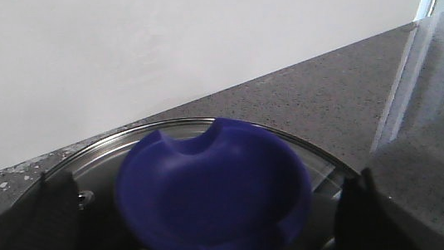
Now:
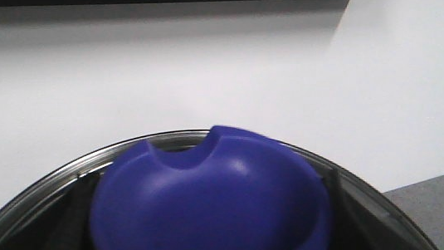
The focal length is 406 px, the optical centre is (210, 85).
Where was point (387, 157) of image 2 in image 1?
[304, 24]
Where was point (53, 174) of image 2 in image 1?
moved
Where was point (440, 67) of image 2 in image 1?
out of view
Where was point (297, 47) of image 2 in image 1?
out of view
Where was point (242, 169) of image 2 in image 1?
moved
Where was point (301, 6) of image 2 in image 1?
out of view
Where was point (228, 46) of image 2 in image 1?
out of view
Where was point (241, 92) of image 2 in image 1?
out of view
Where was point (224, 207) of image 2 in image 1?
moved
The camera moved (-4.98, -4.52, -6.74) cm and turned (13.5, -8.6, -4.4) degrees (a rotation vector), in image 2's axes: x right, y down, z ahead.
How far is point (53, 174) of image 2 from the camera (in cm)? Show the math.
Same point in image 1: it moved, so can't triangulate
Depth by eye ≈ 16.0 cm
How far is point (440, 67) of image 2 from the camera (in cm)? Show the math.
Same point in image 1: out of view, so can't triangulate
Depth by eye ≈ 58.3 cm
